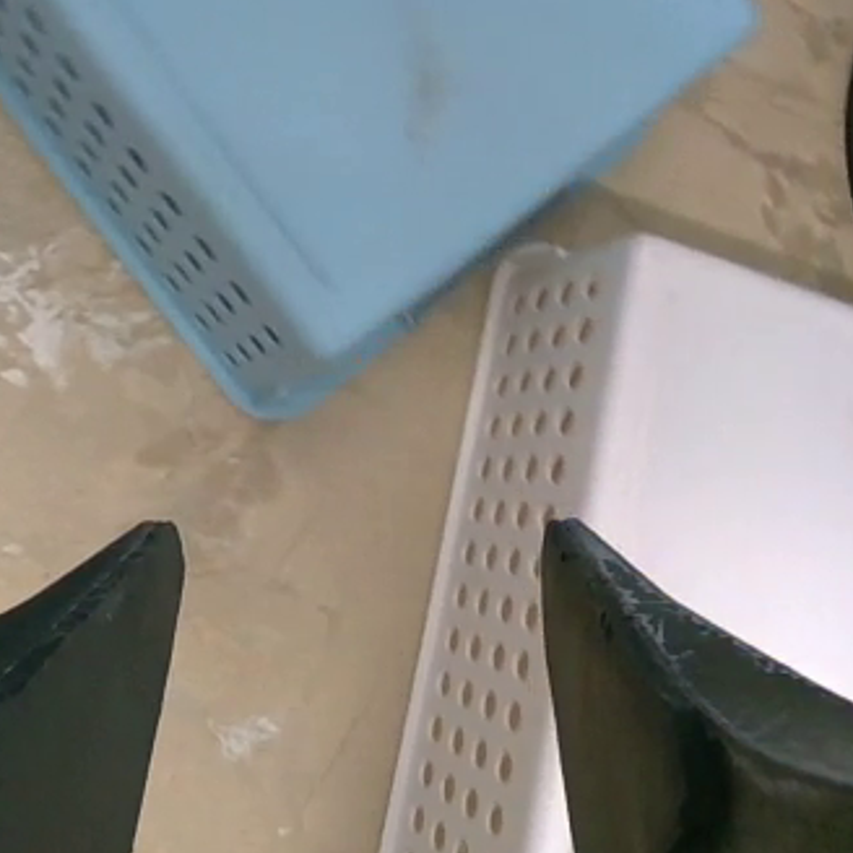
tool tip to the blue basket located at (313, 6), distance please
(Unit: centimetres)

17.1 cm.

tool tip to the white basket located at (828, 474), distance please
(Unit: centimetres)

21.8 cm.

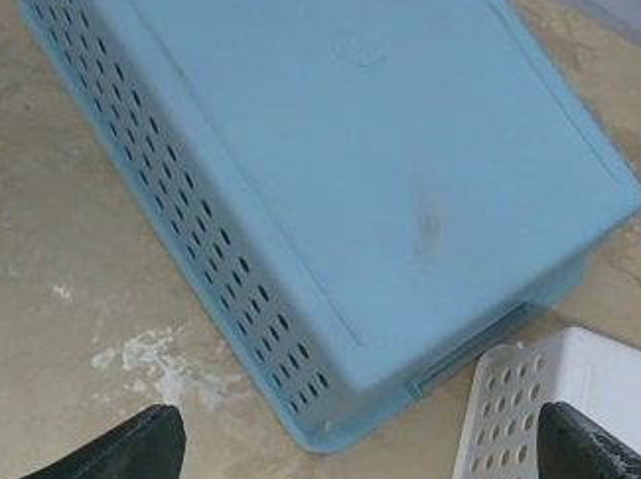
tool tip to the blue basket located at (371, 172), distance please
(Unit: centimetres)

20.0 cm.

